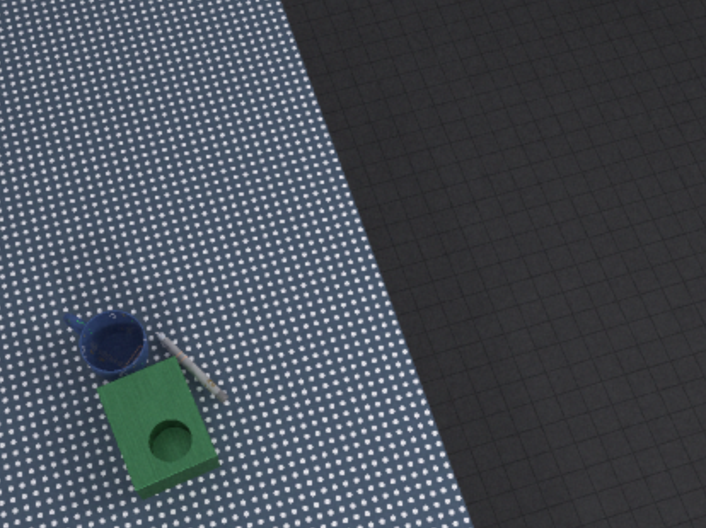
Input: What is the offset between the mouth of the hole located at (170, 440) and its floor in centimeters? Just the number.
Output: 3
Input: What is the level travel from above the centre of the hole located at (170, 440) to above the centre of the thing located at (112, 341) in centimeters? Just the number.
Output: 13
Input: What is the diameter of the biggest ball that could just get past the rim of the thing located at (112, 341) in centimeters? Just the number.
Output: 7
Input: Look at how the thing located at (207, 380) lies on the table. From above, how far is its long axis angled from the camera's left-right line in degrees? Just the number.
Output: 43
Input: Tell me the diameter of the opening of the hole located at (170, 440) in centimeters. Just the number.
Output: 5
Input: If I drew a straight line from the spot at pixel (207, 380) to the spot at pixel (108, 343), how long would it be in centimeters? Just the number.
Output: 12
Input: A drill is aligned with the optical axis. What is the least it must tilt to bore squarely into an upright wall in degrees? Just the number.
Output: 66
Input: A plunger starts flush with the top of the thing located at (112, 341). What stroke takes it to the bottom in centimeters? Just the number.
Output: 5
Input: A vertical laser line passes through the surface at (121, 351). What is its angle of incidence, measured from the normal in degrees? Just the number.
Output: 0
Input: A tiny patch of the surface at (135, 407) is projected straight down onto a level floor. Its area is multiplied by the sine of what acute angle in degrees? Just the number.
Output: 90
